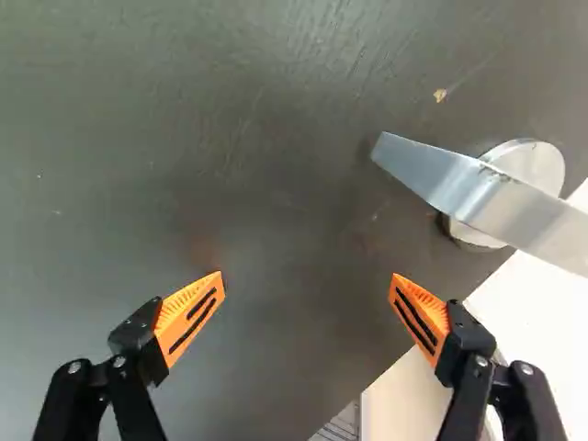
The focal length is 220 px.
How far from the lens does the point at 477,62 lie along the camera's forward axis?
4.61 inches

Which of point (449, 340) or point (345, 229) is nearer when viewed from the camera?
point (449, 340)

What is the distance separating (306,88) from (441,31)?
7.5 centimetres

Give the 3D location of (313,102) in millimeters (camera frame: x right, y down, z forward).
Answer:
(7, -69, 118)

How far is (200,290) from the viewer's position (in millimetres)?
149

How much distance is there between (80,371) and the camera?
93 mm

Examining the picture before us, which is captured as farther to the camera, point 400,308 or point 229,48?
point 400,308

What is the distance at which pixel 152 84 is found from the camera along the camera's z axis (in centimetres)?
10.7

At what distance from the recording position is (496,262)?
0.184 m

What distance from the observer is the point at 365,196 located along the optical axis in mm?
146

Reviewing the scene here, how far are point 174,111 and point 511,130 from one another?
7.90 inches

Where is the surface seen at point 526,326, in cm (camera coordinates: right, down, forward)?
(47.7, 20.5, 44.8)

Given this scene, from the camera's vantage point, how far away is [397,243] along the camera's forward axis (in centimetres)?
16.6

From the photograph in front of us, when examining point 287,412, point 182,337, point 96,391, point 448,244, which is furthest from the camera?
point 287,412

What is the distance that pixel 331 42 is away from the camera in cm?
10.7

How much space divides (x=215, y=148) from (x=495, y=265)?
0.782ft

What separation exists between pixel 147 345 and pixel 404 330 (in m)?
0.209

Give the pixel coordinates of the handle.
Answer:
(446, 179)
